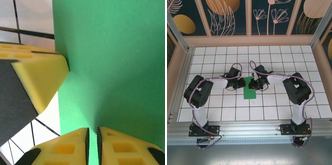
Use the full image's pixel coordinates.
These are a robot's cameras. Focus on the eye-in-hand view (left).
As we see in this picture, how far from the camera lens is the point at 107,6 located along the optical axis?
0.071m

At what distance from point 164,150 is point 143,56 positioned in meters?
0.055

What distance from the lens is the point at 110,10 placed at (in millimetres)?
71

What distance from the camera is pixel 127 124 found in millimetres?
83

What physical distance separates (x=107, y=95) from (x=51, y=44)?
0.062 metres

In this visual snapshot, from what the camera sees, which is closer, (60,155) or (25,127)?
(60,155)

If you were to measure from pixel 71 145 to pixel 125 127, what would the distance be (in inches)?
1.44

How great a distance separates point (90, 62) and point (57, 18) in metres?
0.041

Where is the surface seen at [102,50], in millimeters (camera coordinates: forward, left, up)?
(80, -12, 19)

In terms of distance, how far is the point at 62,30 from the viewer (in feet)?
0.321

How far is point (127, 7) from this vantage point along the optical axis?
65mm

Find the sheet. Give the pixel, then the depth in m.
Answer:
(125, 62), 0.073 m

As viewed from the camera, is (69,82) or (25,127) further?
(25,127)

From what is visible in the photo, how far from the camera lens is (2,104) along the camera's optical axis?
0.073m

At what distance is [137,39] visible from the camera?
6.6 centimetres

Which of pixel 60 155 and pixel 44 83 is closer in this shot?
pixel 60 155

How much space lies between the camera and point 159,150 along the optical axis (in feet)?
0.193

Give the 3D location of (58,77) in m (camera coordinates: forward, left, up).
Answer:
(0.092, 0.016, 0.003)
